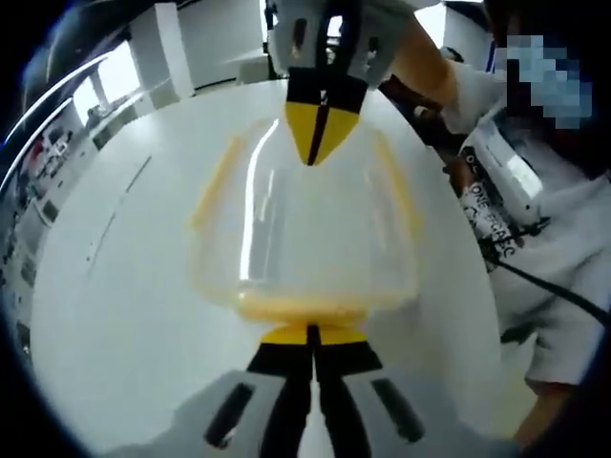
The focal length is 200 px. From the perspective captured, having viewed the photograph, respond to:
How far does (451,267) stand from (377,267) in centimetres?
8.9

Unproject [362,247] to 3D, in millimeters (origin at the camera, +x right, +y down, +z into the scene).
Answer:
(50, 18, 193)

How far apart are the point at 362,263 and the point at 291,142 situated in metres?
0.22

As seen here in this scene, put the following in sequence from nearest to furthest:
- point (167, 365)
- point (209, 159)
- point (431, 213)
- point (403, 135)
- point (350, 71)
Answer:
point (350, 71) → point (167, 365) → point (431, 213) → point (209, 159) → point (403, 135)

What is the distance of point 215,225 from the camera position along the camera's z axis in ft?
0.69

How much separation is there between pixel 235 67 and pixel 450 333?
481.4 cm

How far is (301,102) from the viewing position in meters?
0.10

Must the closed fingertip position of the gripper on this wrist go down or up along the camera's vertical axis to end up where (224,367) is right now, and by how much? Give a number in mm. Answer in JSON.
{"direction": "down", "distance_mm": 67}

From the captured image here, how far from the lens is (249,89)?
1.724 feet

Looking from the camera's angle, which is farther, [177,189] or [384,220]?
[177,189]

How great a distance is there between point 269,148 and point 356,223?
0.19 meters

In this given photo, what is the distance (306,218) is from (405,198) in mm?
126

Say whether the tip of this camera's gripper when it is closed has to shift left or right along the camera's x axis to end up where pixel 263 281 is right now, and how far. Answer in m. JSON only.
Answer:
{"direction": "left", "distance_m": 0.040}

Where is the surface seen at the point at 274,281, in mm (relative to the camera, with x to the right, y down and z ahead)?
(-33, 47, 175)

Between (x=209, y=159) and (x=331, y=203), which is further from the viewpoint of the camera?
(x=209, y=159)

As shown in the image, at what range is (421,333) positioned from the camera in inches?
5.59

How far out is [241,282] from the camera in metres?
0.17

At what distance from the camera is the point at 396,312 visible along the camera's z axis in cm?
15.6

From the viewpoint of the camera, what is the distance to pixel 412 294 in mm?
164

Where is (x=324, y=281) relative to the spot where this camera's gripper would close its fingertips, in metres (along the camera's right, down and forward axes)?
(0.014, -0.004, 0.050)

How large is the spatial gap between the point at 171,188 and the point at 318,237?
0.792 feet

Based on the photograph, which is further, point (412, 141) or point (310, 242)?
point (412, 141)

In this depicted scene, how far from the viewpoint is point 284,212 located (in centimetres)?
21.9

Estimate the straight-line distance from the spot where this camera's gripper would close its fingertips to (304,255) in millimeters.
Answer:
70

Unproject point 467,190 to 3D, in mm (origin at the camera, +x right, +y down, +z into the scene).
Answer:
(236, -58, 232)

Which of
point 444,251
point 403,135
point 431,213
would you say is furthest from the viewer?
point 403,135

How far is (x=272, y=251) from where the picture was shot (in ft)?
0.63
